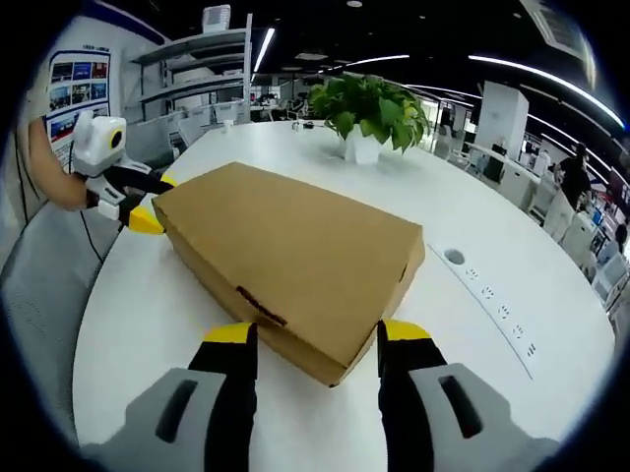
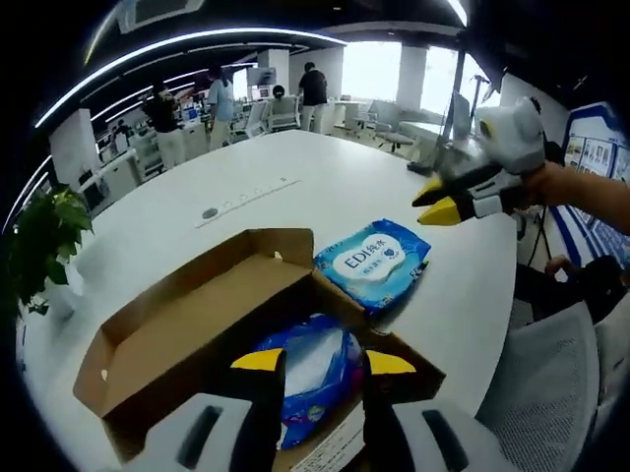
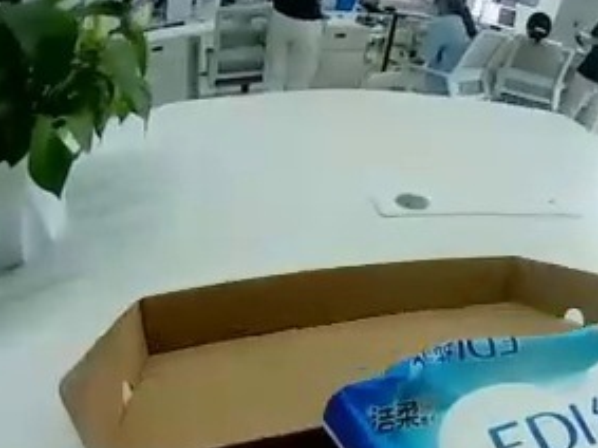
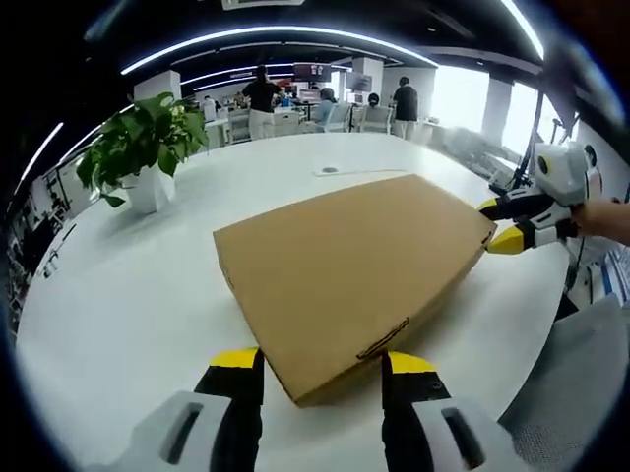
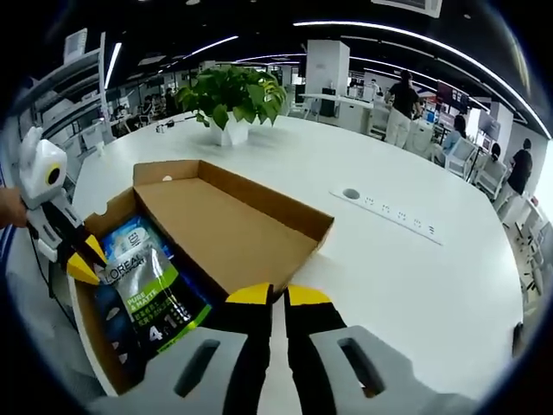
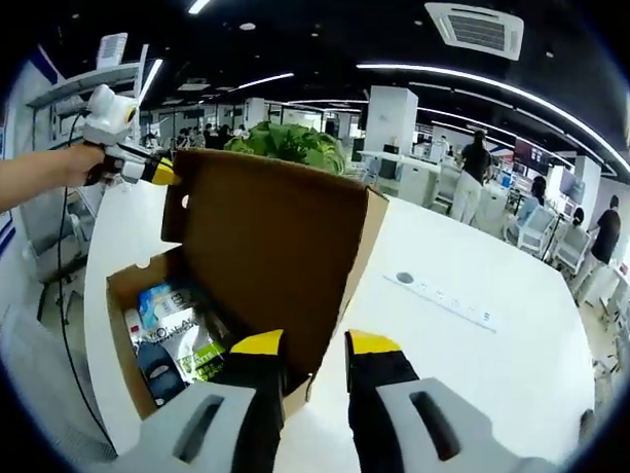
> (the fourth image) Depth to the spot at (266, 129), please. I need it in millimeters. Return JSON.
{"answer_mm": 2231}
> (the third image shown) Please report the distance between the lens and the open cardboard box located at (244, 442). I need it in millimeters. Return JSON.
{"answer_mm": 158}
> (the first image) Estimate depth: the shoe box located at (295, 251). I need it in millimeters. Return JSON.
{"answer_mm": 143}
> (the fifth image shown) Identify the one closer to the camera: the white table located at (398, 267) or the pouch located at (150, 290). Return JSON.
{"answer": "pouch"}
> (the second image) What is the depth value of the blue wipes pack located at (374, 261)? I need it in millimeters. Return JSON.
{"answer_mm": 268}
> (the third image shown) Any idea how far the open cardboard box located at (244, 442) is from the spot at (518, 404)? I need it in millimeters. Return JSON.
{"answer_mm": 104}
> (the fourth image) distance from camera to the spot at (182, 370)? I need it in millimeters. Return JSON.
{"answer_mm": 154}
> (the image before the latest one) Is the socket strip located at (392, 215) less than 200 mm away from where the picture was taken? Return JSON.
{"answer": false}
